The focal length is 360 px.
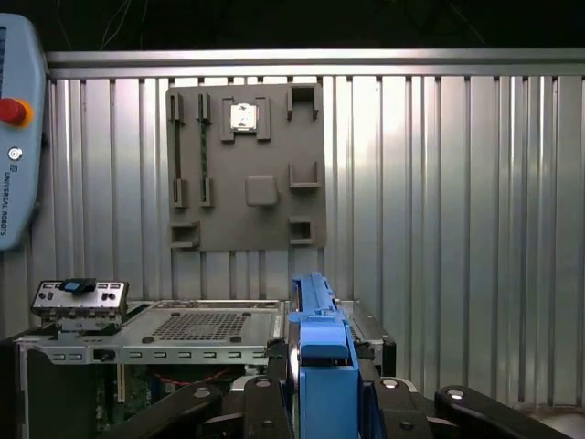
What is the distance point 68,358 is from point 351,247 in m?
0.338

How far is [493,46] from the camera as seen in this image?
4.225ft

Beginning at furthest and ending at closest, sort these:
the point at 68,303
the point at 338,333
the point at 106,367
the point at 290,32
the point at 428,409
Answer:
the point at 290,32 → the point at 106,367 → the point at 68,303 → the point at 338,333 → the point at 428,409

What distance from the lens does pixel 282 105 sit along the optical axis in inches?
18.64

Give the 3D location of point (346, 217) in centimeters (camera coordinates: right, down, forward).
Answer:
(7.3, -0.9, 48.7)

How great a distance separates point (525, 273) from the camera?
48.8cm

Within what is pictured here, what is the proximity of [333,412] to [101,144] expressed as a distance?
18.81 inches

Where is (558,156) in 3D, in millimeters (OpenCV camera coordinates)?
(361, -91, 485)

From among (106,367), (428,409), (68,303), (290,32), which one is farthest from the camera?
(290,32)

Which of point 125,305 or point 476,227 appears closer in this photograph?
point 125,305

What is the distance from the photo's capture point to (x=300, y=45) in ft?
4.194

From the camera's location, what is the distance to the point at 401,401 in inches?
4.07

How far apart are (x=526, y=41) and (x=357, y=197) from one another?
1.264m

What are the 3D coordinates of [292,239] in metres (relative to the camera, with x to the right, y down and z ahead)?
(-0.001, 0.019, 0.457)

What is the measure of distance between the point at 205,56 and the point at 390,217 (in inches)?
12.87

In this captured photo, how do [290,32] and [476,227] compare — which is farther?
[290,32]

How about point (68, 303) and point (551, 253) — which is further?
point (551, 253)

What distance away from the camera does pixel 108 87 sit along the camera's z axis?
0.478m

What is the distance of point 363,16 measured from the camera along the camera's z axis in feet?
4.178

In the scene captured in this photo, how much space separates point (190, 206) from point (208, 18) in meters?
1.077

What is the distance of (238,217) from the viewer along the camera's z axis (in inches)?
18.91

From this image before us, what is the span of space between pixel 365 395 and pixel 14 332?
552 millimetres

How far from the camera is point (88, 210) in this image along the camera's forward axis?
48.4 centimetres
